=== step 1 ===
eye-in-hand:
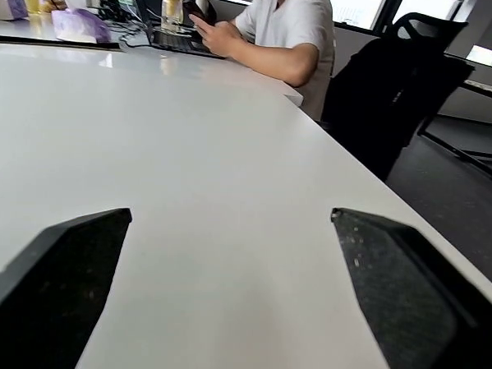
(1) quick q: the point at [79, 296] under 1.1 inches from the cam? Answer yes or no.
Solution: No
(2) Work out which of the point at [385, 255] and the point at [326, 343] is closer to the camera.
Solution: point at [385, 255]
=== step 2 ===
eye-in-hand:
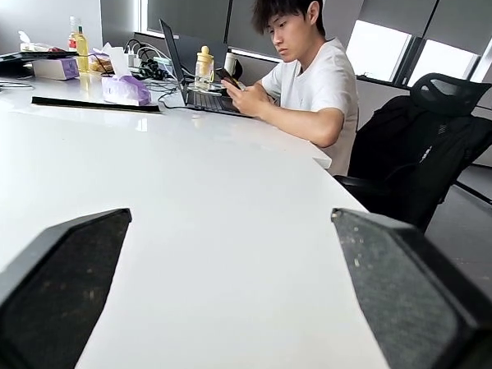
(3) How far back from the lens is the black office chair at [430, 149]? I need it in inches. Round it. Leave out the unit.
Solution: 35
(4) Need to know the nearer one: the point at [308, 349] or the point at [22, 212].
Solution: point at [308, 349]
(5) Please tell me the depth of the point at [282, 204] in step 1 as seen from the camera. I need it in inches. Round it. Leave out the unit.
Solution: 9
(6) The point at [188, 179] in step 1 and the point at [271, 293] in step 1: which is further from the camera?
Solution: point at [188, 179] in step 1
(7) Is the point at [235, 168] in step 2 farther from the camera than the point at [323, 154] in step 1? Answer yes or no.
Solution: Yes
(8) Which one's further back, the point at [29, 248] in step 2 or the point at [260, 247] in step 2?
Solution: point at [260, 247] in step 2
